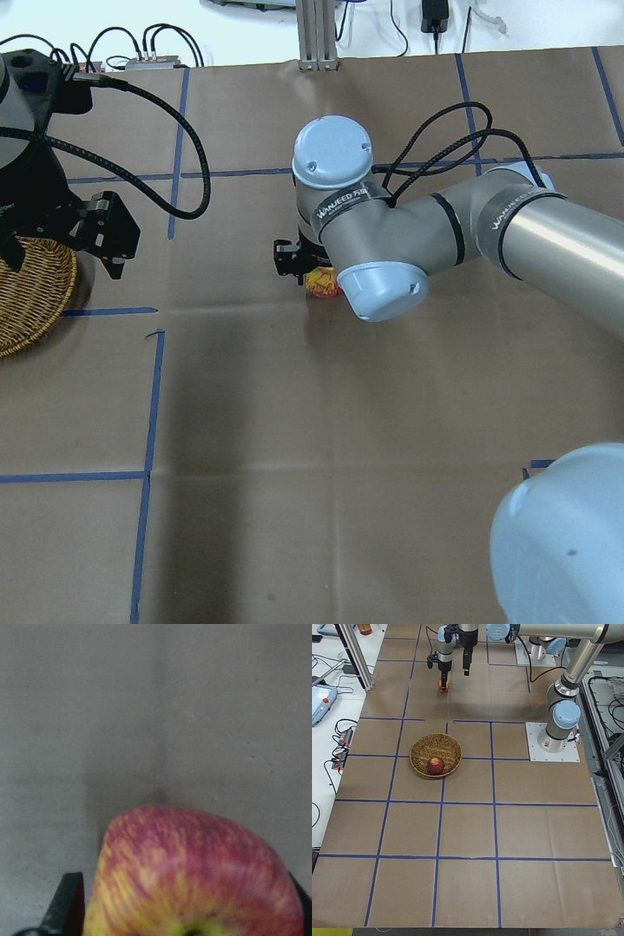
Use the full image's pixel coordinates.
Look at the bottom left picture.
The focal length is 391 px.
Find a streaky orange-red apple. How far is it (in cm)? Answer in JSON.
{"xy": [195, 882], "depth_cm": 9.7}
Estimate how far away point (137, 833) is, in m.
0.110
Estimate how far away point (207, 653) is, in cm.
15.4
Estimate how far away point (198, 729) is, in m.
0.156
